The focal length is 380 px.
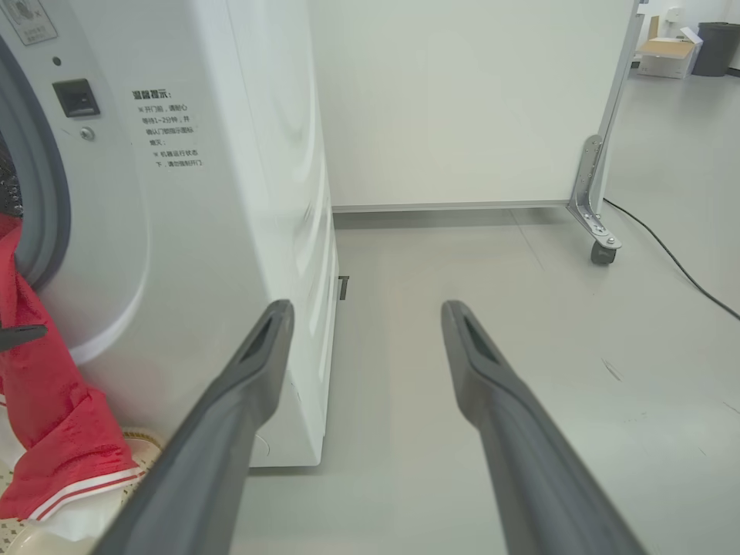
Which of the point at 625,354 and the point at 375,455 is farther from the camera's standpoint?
the point at 625,354

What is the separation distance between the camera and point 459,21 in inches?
27.89

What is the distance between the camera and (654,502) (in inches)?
17.63

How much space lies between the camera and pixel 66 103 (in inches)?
8.89

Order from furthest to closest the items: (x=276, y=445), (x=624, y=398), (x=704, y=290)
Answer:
(x=704, y=290)
(x=624, y=398)
(x=276, y=445)

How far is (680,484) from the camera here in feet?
1.53

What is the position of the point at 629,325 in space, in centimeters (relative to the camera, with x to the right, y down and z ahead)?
(47.7, 8.9, 70.5)

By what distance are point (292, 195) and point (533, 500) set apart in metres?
0.37

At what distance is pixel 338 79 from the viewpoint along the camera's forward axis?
767 mm

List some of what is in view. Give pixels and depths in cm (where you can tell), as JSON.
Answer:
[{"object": "small grey printed notice", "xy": [167, 127], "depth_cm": 22.1}, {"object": "washing machine", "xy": [230, 192], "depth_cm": 24.7}, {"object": "sticker", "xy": [25, 19]}]

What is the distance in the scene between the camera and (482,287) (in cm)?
81.2

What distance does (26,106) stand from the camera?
22.4 cm

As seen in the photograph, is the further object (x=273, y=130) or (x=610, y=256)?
(x=610, y=256)

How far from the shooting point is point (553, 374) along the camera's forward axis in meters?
0.62

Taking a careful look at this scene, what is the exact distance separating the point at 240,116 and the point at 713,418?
726 mm

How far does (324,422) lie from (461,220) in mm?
706

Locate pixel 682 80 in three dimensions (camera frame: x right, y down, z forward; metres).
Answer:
(1.858, -1.172, 2.333)

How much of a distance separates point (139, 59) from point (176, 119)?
0.108ft
